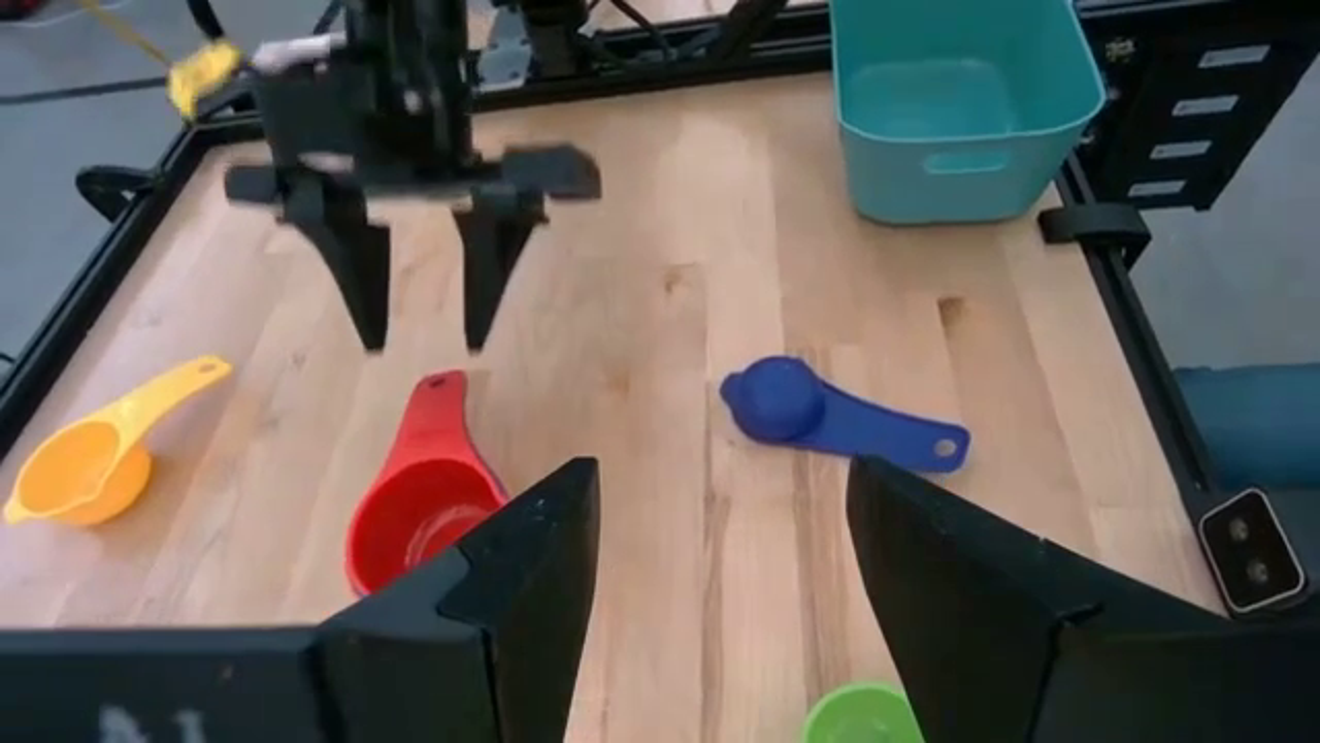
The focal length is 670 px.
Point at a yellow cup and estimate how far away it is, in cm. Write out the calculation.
Location: (85, 473)
Endpoints: (101, 412), (143, 490)
Span in pixels = sqrt((143 - 101)^2 + (490 - 412)^2) = 89 px
Real span: about 5.6 cm
Depth = focal length * real span / span in pixels = 670 * 5.6 / 89 = 42.2 cm
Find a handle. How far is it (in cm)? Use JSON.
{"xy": [145, 405], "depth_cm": 41.9}
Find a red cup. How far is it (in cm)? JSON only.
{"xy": [434, 496], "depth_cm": 34.6}
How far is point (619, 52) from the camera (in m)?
0.585
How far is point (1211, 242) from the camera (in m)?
1.332
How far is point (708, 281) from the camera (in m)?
0.442
